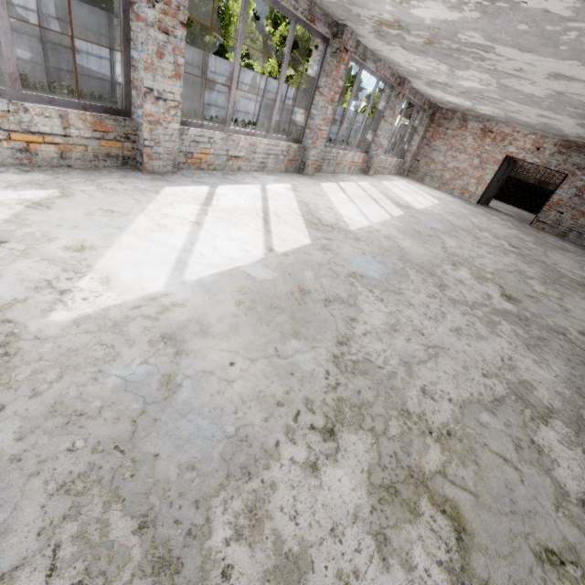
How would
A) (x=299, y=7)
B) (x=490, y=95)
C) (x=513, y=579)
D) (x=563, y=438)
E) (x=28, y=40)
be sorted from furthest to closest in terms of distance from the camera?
(x=28, y=40) > (x=490, y=95) > (x=299, y=7) > (x=563, y=438) > (x=513, y=579)

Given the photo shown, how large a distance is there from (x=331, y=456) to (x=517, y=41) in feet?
20.7

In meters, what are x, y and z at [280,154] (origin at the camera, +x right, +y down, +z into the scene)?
(-0.30, -3.36, 7.14)

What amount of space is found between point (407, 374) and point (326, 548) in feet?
4.77

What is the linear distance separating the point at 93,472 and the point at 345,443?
4.22ft

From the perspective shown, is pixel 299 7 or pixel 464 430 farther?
pixel 299 7

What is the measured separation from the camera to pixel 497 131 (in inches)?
497

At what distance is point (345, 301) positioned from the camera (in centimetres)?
312

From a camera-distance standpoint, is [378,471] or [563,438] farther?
[563,438]

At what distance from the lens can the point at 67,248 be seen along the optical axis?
2543 millimetres

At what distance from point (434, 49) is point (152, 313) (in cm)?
757

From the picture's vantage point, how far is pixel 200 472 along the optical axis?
4.65 ft

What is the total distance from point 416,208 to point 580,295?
168 inches

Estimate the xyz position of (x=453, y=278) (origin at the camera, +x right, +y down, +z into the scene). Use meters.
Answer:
(2.55, -0.22, 4.63)

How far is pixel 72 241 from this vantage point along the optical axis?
264 cm

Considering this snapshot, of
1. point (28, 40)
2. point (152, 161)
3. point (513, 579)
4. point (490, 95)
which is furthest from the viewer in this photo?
point (28, 40)

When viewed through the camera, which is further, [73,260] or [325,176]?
[325,176]

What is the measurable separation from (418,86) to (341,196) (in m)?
6.98

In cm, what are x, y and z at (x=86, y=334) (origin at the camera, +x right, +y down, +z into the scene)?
(-132, 27, 188)

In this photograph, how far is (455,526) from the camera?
5.05 feet

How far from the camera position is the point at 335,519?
1411 mm

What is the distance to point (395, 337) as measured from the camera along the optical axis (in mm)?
2818

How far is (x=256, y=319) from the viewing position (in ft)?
8.09
